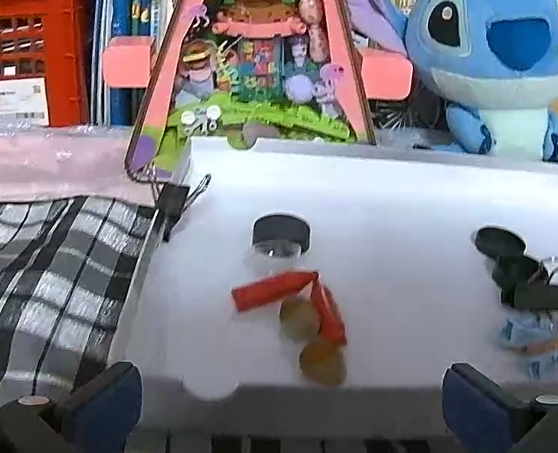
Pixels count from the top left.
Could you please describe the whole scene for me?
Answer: A shallow white tray holds a few small items, including red pieces, two brownish round objects and a small clear container with a black lid, with some dark items at the right. Behind it are colorful toys and an orange-red crate, and a black, grey and white checked cloth lies to the left. Two dark gripper tips show at the bottom corners.
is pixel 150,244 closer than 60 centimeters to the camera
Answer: Yes
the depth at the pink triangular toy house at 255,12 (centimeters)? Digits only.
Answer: 35.8
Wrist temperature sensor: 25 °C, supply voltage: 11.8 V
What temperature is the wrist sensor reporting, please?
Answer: The wrist sensor is reporting 25 °C.
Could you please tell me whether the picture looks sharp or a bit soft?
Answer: The picture looks rather soft, with fine details blurred.
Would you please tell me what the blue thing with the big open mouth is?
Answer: It is a plush toy that looks like Stitch.
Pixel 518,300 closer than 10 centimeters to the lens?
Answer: No
